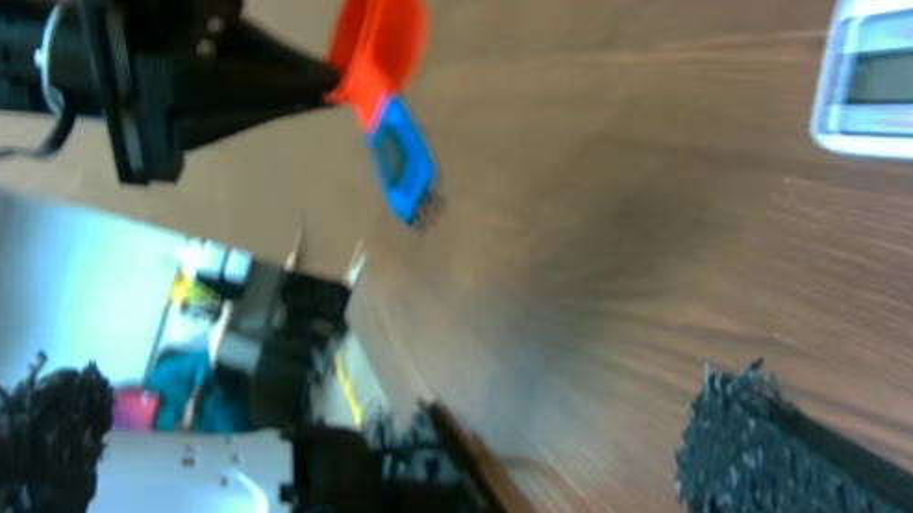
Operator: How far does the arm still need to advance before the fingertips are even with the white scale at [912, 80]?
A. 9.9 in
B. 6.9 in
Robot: B
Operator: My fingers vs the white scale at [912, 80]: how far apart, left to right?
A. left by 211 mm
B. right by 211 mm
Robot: B
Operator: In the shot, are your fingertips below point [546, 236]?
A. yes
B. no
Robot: A
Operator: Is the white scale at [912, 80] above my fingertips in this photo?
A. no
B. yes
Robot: B
